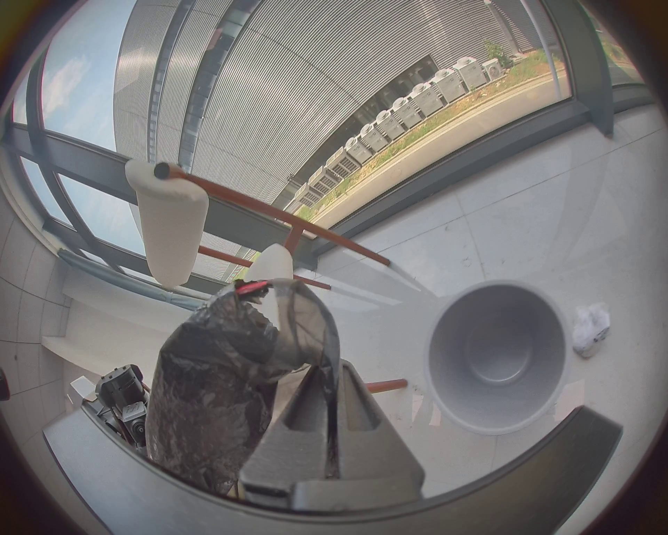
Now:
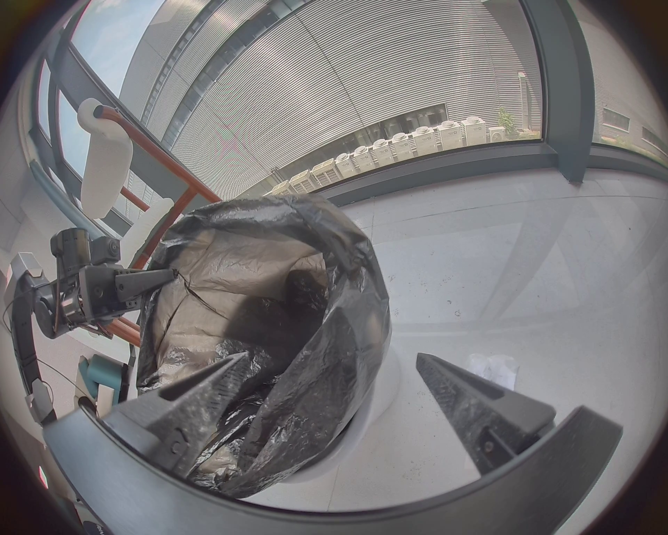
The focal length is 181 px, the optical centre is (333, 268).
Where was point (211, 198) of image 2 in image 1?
[317, 231]
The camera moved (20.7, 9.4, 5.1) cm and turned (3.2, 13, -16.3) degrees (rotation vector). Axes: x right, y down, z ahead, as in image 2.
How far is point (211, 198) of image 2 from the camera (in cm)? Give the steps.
Same point in image 1: (317, 231)
Lens distortion: too large to triangulate
Depth: about 41.6 cm
